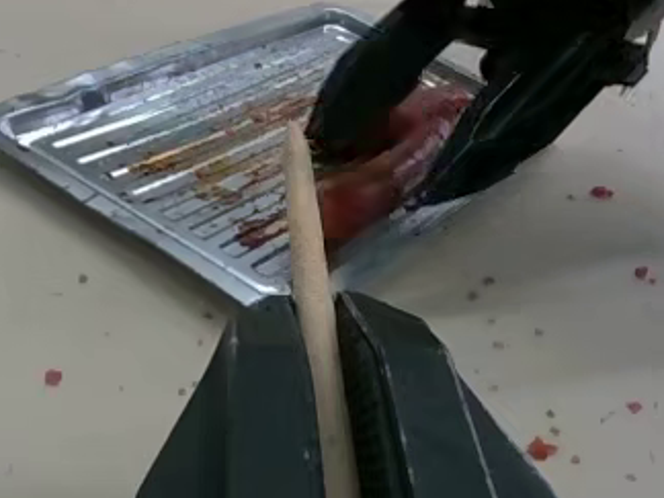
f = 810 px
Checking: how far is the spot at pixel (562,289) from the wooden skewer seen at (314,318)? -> approx. 19.0 cm
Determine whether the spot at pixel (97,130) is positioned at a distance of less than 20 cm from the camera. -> no
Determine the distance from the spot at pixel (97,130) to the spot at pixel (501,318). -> approx. 15.4 cm
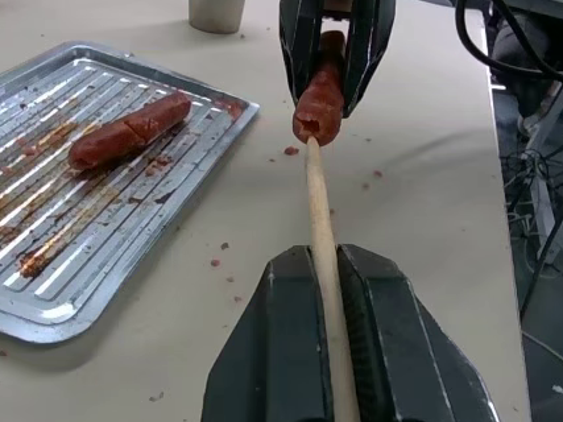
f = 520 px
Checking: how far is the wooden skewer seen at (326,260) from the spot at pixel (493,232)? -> approx. 21.5 cm
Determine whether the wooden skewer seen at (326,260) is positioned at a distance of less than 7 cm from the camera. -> no
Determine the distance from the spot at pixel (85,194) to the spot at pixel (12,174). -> approx. 3.8 cm
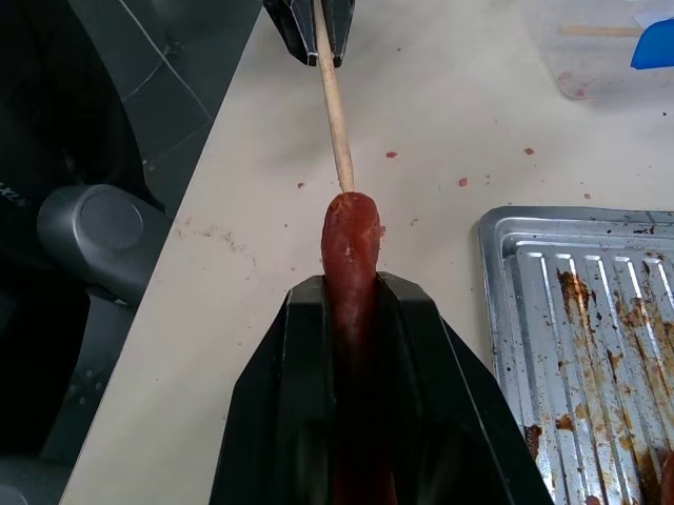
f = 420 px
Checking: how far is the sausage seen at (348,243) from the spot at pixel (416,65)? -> approx. 23.9 cm
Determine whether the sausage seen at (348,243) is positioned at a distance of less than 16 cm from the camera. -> yes
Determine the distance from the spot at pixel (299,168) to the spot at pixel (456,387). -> approx. 19.8 cm
